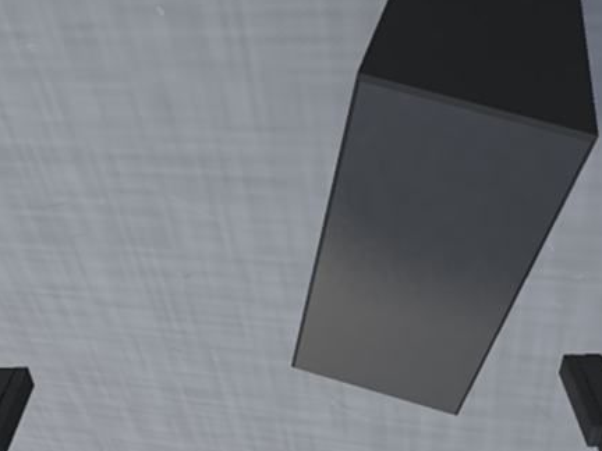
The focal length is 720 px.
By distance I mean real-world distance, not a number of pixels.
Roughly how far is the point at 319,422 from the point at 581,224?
4.98 inches

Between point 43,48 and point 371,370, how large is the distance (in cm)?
12.7

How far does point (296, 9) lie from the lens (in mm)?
173

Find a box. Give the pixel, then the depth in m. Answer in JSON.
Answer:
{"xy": [449, 169], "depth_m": 0.105}

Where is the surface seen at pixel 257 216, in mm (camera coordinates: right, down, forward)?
(-13, -3, 214)

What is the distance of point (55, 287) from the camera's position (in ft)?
0.842

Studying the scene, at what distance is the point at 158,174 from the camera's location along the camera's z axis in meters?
0.214

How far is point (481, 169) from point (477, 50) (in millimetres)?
21

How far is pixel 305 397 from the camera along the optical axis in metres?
0.260

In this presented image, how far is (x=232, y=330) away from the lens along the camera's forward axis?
248 mm

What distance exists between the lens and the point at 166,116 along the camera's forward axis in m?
0.201

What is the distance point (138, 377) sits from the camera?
0.278 metres

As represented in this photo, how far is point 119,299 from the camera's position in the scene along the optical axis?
9.94 inches

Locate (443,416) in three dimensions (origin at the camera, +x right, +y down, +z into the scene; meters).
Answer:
(0.050, 0.067, 0.248)
